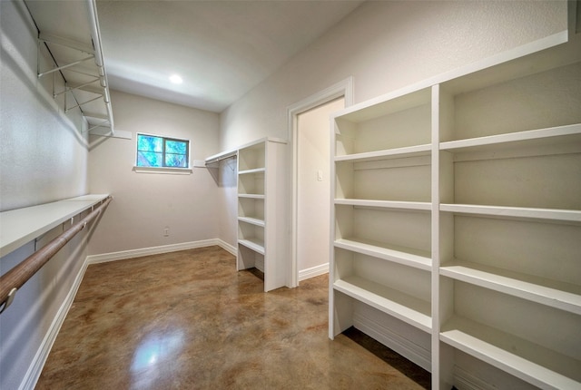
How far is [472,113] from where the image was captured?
1.28 m

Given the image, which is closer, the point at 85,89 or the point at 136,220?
the point at 85,89

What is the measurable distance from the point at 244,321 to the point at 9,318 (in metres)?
1.47

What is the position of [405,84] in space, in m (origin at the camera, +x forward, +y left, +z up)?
(1.59, -0.84, 0.81)

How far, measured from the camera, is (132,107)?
384cm

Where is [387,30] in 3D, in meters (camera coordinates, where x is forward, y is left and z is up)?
(1.71, -0.76, 1.30)

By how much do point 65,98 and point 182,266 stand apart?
2533 mm

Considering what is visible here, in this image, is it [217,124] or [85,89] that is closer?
[85,89]

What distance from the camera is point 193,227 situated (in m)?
4.48

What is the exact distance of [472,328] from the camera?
1.20m

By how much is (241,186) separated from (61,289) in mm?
2145

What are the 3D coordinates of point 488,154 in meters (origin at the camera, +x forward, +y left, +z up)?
(1.22, -1.11, 0.23)

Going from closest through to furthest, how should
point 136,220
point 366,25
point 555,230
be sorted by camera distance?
point 555,230
point 366,25
point 136,220

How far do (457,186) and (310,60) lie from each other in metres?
2.00

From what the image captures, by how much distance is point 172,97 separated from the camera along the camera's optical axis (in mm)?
3902

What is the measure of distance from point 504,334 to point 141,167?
4.92m

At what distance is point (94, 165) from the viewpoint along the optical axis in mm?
3592

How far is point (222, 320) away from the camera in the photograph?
203 cm

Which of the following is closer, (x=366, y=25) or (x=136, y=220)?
(x=366, y=25)

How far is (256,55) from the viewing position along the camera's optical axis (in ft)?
8.65

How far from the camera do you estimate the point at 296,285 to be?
2.76m

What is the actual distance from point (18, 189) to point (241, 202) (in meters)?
2.20

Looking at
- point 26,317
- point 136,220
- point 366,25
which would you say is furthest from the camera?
point 136,220
